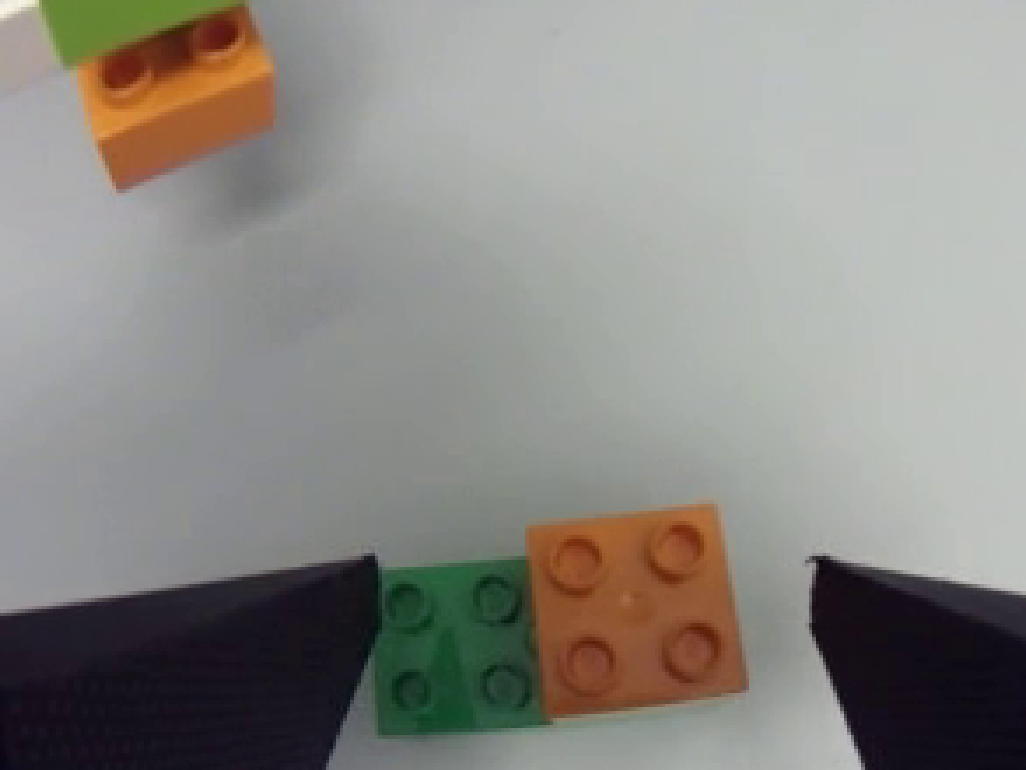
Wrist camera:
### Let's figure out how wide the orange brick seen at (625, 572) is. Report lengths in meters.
0.031 meters

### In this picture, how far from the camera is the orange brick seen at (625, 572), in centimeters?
12.3 centimeters

